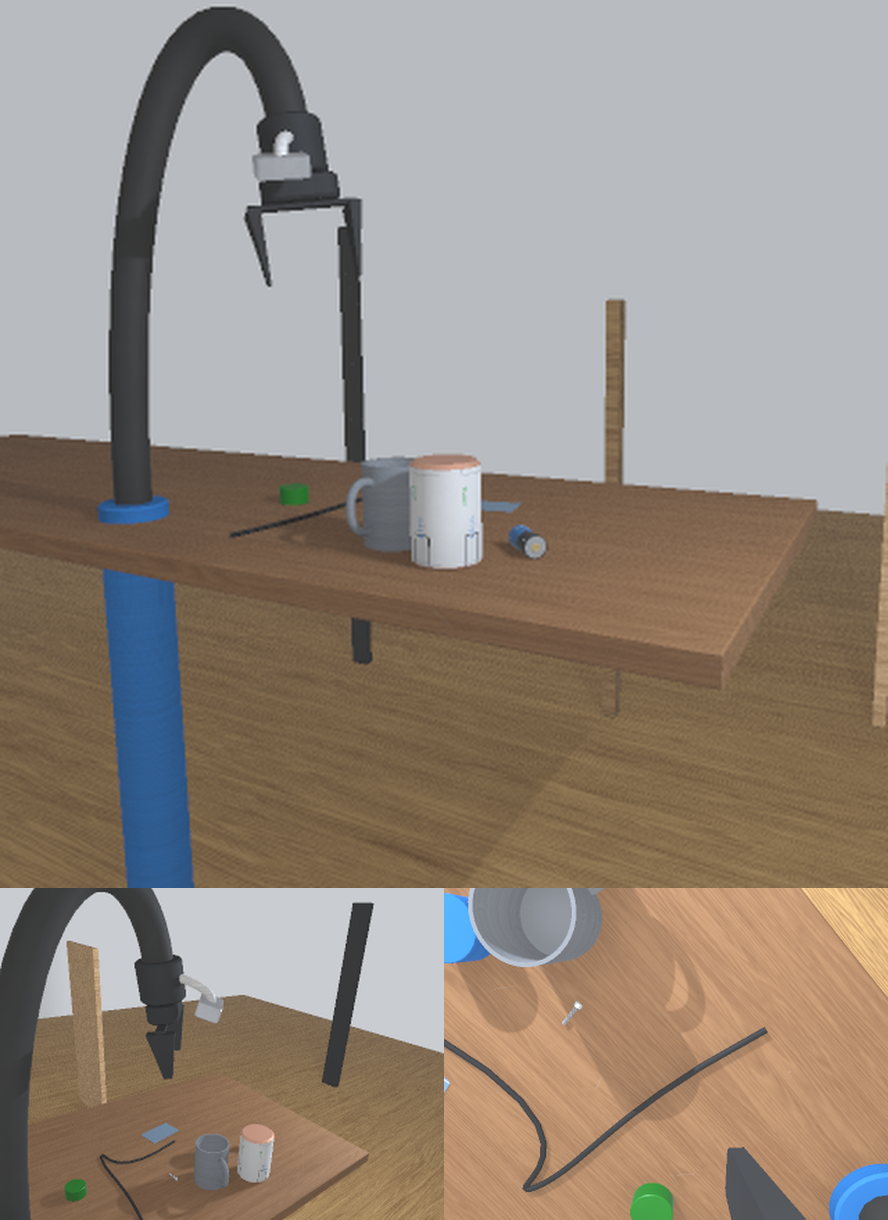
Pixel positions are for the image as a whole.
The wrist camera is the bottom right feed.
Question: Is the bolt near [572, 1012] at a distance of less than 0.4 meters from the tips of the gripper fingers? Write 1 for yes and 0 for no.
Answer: 1

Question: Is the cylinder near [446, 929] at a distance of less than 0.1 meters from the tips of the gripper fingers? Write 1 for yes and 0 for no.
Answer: 0

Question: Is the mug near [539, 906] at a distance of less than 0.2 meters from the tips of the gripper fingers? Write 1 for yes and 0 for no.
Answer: 0

